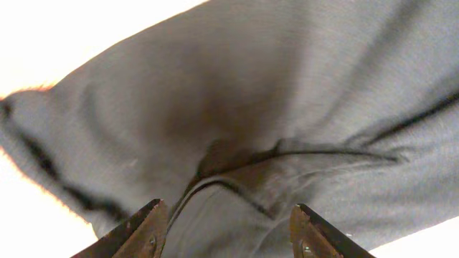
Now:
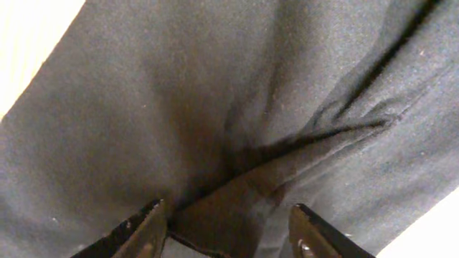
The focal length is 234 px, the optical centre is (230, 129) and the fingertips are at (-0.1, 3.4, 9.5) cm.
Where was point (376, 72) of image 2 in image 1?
[407, 124]
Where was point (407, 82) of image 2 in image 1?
[424, 139]
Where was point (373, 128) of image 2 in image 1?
[388, 160]
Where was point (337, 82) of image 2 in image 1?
[375, 120]
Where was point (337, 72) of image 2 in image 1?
[377, 114]
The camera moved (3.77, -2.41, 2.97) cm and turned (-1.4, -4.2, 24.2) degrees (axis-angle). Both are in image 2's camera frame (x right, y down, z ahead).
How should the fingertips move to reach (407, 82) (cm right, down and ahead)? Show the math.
Same point in image 1: (424, 139)
Lens distortion: small
With the camera's turn undone = (424, 139) rotated by (1.4, 4.2, -24.2) degrees = (440, 44)
Shift in y = 44 − 82 = -38 px
Pixels from centre = 44 − 129 = -85 px
Depth = (focal length × move down − pixels from centre × move ahead) ÷ shift = (234 × (-2.41) − (-85) × 2.97) ÷ (-38) = (-563.94 − (-252.45)) ÷ (-38) = -311.49 ÷ (-38) = 8.2 cm
Right of the camera = (x − centre x) × depth ÷ focal length = (407 − 230) × 8.2 ÷ 234 = 6.2 cm
Down from the camera = (y − centre y) × depth ÷ focal length = (82 − 129) × 8.2 ÷ 234 = -1.6 cm
Offset = (right, down, depth) − fingertips = (6.2, -1.6, 8.2) − (-0.1, 3.4, 9.5) = (6.3, -5.0, -1.3) cm
Would the fingertips close on that exact spot? no
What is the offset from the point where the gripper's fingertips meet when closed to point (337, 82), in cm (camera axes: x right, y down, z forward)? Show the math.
Same point in image 1: (375, 120)
Lens distortion: small
With the camera's turn undone = (375, 120) rotated by (1.4, 4.2, -24.2) degrees = (381, 48)
Shift in x = 381 − 337 = 44 px
Pixels from centre = 381 − 230 = 151 px
Depth = (focal length × move right − pixels from centre × move ahead) ÷ shift = (234 × 3.77 − 151 × 2.97) ÷ 44 = (882.18 − 448.47) ÷ 44 = 433.71 ÷ 44 = 9.9 cm
Right of the camera = (x − centre x) × depth ÷ focal length = (337 − 230) × 9.9 ÷ 234 = 4.5 cm
Down from the camera = (y − centre y) × depth ÷ focal length = (82 − 129) × 9.9 ÷ 234 = -2.0 cm
Offset = (right, down, depth) − fingertips = (4.5, -2.0, 9.9) − (-0.1, 3.4, 9.5) = (4.6, -5.4, 0.4) cm
Would the fingertips close on that exact spot? no
